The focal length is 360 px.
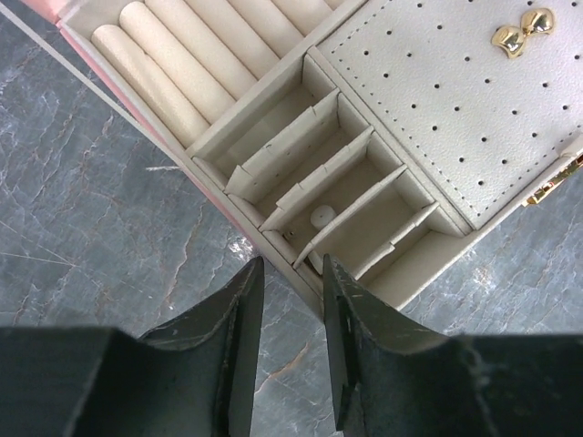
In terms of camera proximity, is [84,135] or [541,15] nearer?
[541,15]

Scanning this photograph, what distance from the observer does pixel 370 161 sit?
16.1 centimetres

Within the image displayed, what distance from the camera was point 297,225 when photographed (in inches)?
6.55

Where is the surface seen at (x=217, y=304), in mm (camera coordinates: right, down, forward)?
(-21, 22, 93)

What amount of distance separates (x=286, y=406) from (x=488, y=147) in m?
0.20

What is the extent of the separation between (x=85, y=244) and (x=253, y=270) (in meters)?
0.15

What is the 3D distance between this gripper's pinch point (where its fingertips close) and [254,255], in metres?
0.08

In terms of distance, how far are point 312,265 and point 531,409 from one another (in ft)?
0.40

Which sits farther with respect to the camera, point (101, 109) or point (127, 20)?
point (101, 109)

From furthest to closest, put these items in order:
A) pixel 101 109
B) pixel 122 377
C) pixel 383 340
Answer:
pixel 101 109 → pixel 383 340 → pixel 122 377

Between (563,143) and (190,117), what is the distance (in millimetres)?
148

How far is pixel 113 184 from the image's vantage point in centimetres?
21.7

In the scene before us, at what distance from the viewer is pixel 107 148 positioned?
215mm

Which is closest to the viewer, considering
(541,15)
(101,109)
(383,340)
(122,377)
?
(122,377)

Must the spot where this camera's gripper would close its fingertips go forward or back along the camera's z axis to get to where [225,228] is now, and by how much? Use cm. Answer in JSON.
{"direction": "forward", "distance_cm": 7.2}

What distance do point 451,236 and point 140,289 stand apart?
0.599 feet

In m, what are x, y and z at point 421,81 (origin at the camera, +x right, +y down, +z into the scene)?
(0.049, -0.054, 0.139)

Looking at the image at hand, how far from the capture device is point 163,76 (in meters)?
0.14

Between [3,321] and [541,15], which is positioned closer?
[541,15]

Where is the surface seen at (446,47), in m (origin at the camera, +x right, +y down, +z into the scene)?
(0.058, -0.067, 0.138)

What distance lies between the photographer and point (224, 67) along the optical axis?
0.467ft

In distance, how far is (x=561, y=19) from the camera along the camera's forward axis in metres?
0.14

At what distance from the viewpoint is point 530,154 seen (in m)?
0.14

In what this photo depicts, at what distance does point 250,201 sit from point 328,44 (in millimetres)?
71

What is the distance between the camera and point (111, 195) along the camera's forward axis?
21.8cm

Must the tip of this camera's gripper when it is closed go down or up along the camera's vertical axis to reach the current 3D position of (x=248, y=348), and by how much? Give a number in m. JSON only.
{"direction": "down", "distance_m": 0.019}

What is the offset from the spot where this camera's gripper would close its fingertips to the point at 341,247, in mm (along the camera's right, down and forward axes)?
(22, -6, 13)
